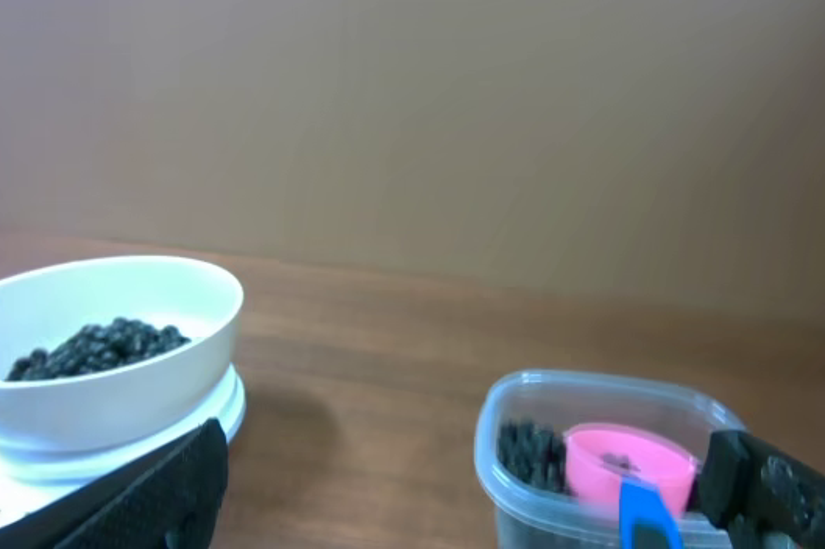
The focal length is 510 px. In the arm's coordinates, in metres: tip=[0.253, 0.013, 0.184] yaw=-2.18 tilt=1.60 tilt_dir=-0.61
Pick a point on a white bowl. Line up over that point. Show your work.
White bowl: at (92, 410)
Where the gripper would land: below the image
Offset right in the image ≈ -0.193 m
Offset up in the image ≈ 0.138 m
Image right, in the arm's axes = (cos(yaw), sin(yaw)) = (cos(-2.18), sin(-2.18)) = (-0.572, -0.820)
Image up, in the arm's axes = (-sin(yaw), cos(yaw)) = (0.820, -0.572)
Move = offset right * image right + offset up * image up = -0.193 * (-0.572, -0.820) + 0.138 * (0.820, -0.572) = (0.224, 0.079) m
New position = tip + move = (0.253, 0.013) + (0.224, 0.079) = (0.477, 0.092) m
Distance to move = sqrt(0.224^2 + 0.079^2) = 0.238 m
Lined up to begin with (within 0.02 m)? 0.238 >= 0.02, so no
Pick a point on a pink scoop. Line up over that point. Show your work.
Pink scoop: at (612, 449)
Where the gripper would land: below the image
Offset right in the image ≈ 0.100 m
Offset up in the image ≈ 0.181 m
Image right, in the arm's axes = (cos(yaw), sin(yaw)) = (cos(-2.18), sin(-2.18)) = (-0.572, -0.820)
Image up, in the arm's axes = (-sin(yaw), cos(yaw)) = (0.820, -0.572)
Move = offset right * image right + offset up * image up = 0.100 * (-0.572, -0.820) + 0.181 * (0.820, -0.572) = (0.091, -0.186) m
New position = tip + move = (0.253, 0.013) + (0.091, -0.186) = (0.344, -0.173) m
Distance to move = sqrt(0.091^2 + (-0.186)^2) = 0.207 m
Lined up to begin with (within 0.02 m)? 0.207 >= 0.02, so no
